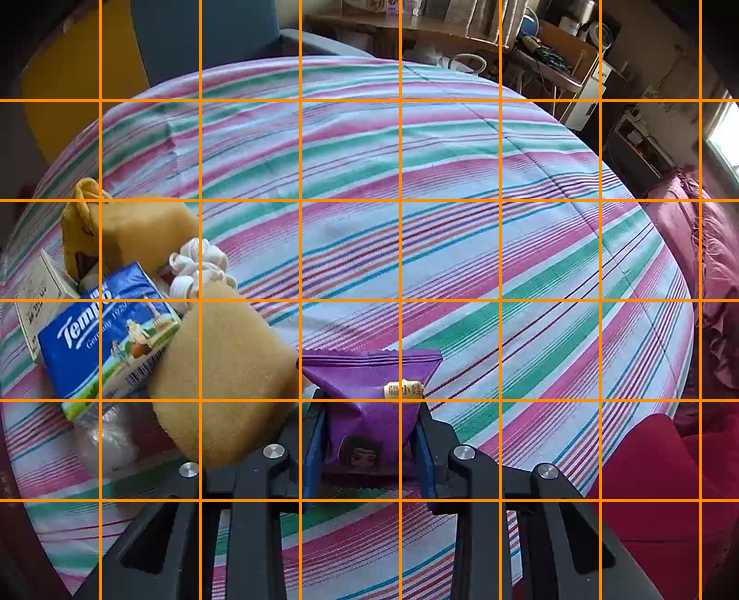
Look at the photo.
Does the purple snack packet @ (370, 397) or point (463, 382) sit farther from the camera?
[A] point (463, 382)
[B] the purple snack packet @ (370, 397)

A

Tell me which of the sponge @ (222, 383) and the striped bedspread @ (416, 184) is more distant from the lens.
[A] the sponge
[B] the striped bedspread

B

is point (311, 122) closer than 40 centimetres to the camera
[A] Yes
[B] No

A

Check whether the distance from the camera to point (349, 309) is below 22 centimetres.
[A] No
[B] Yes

B

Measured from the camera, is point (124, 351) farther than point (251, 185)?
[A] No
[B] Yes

A

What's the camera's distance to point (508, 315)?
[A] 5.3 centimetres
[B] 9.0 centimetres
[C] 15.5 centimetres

C

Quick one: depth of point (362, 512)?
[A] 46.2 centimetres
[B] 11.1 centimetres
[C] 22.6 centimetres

B

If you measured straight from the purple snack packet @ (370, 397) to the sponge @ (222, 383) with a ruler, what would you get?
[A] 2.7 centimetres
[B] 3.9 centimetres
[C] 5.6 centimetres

C

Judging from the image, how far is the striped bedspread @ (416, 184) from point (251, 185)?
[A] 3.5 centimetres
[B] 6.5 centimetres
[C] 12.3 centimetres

C

